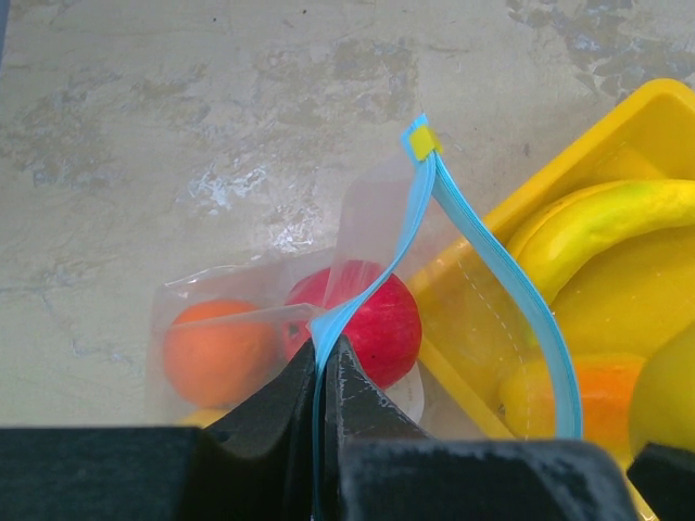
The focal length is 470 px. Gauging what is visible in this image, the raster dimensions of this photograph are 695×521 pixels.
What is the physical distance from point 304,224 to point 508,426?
208 millimetres

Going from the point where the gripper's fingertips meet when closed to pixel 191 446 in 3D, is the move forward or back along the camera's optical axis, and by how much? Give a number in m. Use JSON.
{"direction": "back", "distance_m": 0.116}

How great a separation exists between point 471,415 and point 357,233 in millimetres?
153

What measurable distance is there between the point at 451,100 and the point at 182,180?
23.4 centimetres

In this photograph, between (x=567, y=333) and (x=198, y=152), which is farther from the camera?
(x=198, y=152)

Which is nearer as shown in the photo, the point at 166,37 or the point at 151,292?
the point at 151,292

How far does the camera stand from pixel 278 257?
0.370 m

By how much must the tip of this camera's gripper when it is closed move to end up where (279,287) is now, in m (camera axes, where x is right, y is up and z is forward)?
(-0.047, 0.005, 0.216)

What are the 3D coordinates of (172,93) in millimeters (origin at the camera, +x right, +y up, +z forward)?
(-157, 149, 418)

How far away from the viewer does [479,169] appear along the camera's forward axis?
0.367 meters

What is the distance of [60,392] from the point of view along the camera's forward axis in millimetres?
367

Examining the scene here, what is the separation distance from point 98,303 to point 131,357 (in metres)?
0.055

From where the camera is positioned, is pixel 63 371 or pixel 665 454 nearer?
pixel 665 454

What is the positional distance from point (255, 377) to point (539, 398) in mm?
173

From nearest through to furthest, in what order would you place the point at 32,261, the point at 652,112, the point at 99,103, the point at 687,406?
1. the point at 687,406
2. the point at 652,112
3. the point at 32,261
4. the point at 99,103

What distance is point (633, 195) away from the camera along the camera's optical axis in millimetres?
276

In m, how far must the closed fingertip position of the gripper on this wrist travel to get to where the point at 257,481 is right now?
0.105

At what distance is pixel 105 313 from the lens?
377 mm

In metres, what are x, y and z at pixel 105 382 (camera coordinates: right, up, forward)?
(-0.189, -0.096, 0.364)

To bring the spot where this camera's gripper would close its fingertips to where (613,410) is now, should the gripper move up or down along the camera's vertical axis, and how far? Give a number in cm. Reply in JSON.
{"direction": "down", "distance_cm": 6.2}

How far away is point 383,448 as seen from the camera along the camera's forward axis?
0.032 metres

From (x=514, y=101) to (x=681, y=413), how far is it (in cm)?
31.8

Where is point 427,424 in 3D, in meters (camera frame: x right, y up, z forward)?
(0.057, -0.116, 0.327)

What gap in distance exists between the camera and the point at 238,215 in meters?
0.383

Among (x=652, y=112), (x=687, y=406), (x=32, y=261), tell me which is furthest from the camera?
(x=32, y=261)

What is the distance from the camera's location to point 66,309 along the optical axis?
15.04 inches

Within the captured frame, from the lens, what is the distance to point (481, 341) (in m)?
0.326
